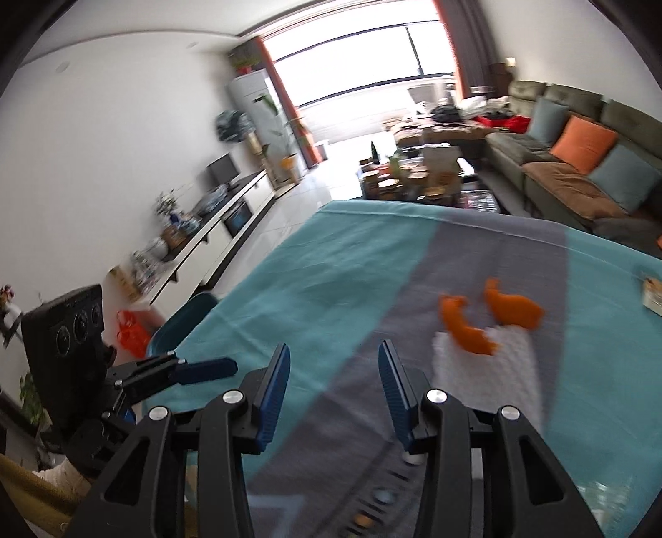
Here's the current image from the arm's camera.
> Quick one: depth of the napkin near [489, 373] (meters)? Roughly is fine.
0.15 m
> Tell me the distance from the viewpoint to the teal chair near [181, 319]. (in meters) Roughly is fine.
0.45 m
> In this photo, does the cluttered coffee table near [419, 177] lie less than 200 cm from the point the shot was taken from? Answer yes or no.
yes
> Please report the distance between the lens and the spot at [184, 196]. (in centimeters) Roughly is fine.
200 cm
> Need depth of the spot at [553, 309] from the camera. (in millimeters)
158 mm
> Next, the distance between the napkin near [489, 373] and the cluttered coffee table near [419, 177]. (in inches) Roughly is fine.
34 in
